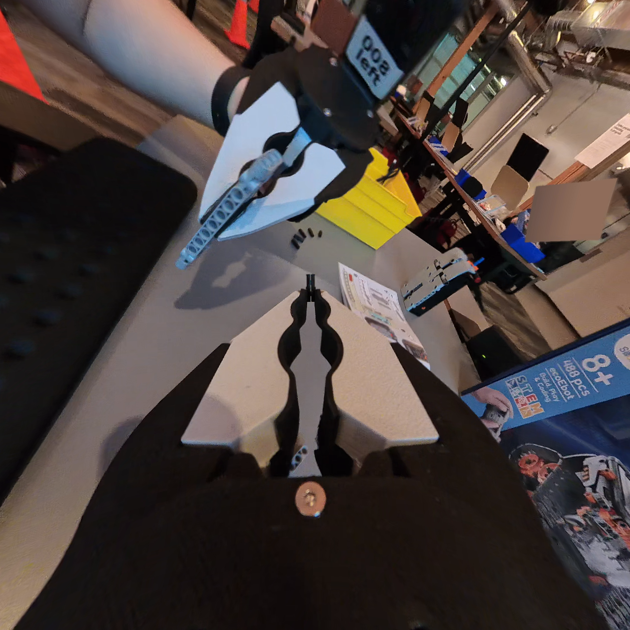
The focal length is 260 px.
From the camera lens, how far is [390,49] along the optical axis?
162 millimetres

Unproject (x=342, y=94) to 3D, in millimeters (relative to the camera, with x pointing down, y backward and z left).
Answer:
(-154, -184, -19)

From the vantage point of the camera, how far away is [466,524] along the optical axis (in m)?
0.047

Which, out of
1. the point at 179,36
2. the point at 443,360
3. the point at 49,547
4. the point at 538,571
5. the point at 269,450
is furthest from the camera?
the point at 443,360

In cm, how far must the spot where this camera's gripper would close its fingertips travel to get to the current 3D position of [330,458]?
14.7

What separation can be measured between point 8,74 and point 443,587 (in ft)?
5.069

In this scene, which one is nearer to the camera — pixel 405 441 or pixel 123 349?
pixel 405 441

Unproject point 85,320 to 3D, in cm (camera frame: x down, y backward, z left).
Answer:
(0.3, -16.1, 14.0)

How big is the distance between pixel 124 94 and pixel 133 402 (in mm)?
2245

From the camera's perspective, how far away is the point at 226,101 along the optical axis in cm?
24.8

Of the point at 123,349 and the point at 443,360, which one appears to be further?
the point at 443,360

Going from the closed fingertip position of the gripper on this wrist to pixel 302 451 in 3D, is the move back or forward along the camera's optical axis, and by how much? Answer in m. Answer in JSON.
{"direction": "forward", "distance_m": 0.054}

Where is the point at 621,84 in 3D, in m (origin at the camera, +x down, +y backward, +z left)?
(-3.663, -4.207, -4.875)

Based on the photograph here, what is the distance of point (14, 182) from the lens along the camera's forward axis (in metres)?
0.185

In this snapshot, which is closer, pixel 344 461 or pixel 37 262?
pixel 37 262

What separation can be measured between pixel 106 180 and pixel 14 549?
25.2 centimetres

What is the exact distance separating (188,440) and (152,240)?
0.213m

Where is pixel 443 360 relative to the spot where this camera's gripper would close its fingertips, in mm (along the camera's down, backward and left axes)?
(87, -273, -209)

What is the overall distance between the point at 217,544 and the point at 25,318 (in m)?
0.177

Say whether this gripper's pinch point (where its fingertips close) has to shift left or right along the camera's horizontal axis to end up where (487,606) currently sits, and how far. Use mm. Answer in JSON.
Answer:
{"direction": "right", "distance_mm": 27}

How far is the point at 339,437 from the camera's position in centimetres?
7.3

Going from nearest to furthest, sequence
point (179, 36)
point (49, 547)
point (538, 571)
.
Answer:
point (538, 571)
point (49, 547)
point (179, 36)

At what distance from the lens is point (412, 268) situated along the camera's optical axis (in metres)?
0.587

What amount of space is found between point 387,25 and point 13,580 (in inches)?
12.90

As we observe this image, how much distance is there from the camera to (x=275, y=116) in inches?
6.25

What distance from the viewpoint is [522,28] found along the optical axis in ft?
16.361

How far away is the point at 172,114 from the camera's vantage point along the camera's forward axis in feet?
5.738
